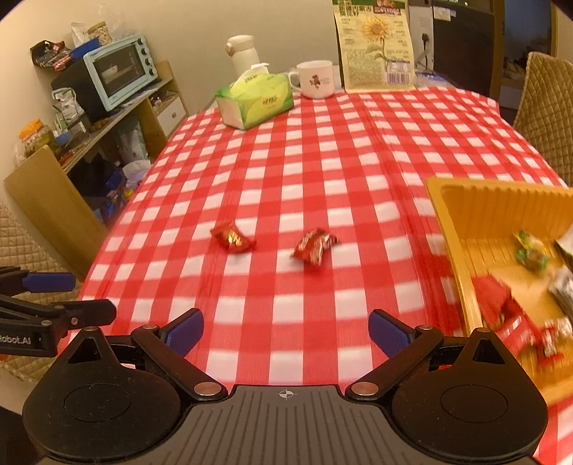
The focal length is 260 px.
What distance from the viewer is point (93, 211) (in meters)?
0.773

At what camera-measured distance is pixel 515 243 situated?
227mm

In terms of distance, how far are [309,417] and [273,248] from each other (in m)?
0.247

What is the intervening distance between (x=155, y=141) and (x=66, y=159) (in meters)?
0.540

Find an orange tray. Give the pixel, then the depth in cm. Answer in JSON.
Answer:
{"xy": [451, 221], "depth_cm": 18.9}

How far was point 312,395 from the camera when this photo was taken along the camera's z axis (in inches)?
2.18

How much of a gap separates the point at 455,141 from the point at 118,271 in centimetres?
57.3

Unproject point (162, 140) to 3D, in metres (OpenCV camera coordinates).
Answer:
(-0.585, -0.509, 1.109)

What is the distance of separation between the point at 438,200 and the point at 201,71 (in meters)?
1.395

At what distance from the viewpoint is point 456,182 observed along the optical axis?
0.711ft

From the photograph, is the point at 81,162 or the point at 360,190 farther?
the point at 81,162

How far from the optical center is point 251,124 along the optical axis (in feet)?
1.638

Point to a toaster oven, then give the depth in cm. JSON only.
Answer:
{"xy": [118, 73], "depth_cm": 85.0}

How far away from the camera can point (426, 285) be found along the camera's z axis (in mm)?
224

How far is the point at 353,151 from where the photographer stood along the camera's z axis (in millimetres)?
388

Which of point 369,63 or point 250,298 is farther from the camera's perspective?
point 369,63

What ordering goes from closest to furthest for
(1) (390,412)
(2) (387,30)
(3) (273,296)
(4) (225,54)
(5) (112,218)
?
(1) (390,412), (3) (273,296), (2) (387,30), (5) (112,218), (4) (225,54)

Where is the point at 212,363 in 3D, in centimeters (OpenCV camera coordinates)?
(-6.5, 10.4, 21.8)

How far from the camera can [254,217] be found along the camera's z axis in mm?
330
